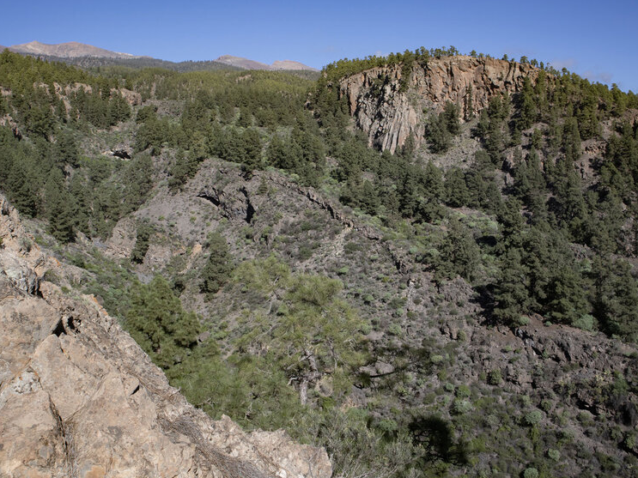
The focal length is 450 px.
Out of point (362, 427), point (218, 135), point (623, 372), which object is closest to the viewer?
point (362, 427)

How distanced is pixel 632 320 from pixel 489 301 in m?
9.51

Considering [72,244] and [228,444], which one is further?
[72,244]

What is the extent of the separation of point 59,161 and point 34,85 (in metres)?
28.0

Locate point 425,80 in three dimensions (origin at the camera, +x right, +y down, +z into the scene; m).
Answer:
(18.52, -27.88, 79.54)

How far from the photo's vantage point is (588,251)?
52.4 metres

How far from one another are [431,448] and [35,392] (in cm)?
2248

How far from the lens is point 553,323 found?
32.0m

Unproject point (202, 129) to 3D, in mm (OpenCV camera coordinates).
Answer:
(-17651, -16544, 65936)

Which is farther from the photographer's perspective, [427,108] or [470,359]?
[427,108]

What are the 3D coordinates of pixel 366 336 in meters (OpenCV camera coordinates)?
(3.24, 6.83, 31.36)

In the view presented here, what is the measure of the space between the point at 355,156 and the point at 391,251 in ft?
82.7

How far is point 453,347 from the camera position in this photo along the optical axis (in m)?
31.1

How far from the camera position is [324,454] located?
36.5 ft

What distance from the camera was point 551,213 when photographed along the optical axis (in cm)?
5841

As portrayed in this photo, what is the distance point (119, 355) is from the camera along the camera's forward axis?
9.02m

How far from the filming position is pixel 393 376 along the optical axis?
94.1 ft

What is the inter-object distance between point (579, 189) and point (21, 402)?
2580 inches

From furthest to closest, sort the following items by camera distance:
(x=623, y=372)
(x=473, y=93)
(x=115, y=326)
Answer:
(x=473, y=93), (x=623, y=372), (x=115, y=326)

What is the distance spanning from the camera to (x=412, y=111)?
75585 mm

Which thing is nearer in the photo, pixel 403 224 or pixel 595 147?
pixel 403 224

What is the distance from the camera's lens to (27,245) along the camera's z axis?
41.6 feet

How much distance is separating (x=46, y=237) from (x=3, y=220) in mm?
32800
